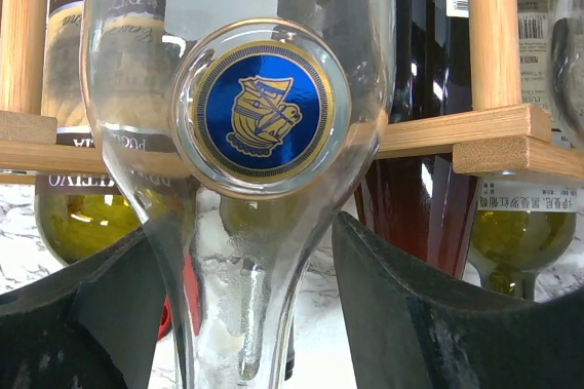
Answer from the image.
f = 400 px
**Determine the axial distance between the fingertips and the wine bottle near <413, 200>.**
Around 26 mm

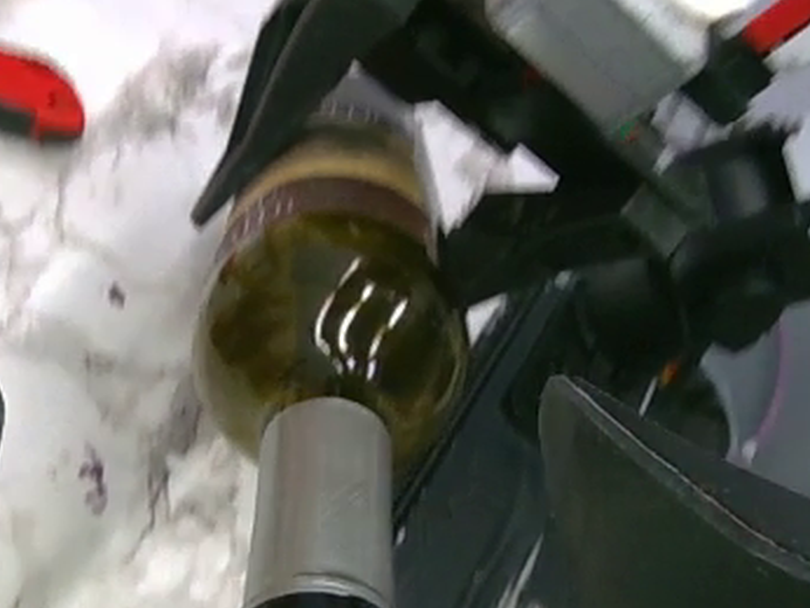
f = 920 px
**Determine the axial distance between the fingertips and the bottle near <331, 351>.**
Around 43 mm

